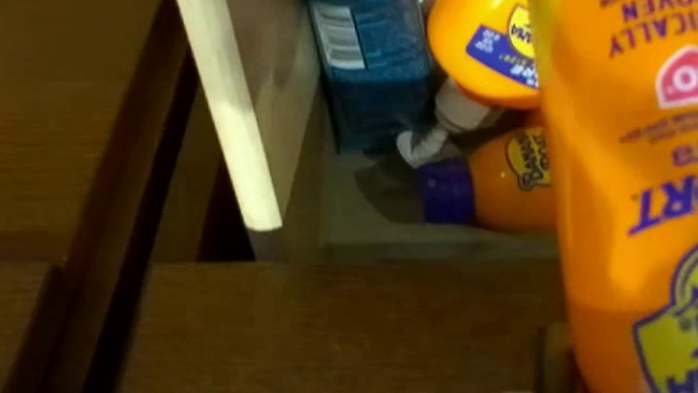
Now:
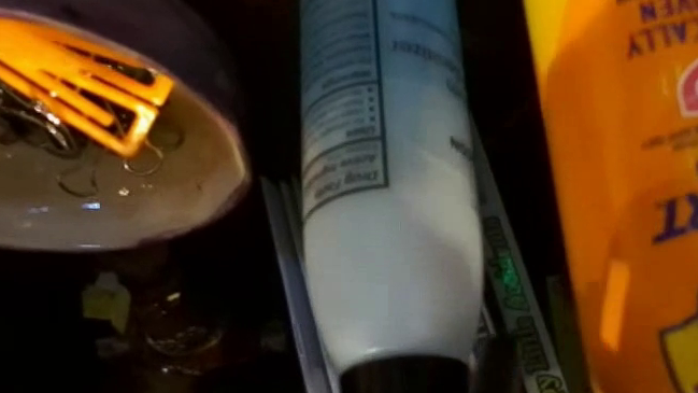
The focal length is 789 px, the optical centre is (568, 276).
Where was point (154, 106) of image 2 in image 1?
out of view
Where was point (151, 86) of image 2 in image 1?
out of view
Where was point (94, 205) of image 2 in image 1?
out of view
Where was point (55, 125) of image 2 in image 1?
out of view
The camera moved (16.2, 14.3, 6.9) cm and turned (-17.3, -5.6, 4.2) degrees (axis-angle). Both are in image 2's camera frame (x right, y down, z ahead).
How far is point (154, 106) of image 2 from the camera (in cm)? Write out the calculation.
In image 1: out of view, so can't triangulate
Depth by eye ≈ 21.2 cm
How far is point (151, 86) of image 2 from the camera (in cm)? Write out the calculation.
In image 1: out of view, so can't triangulate
Depth by eye ≈ 21.0 cm
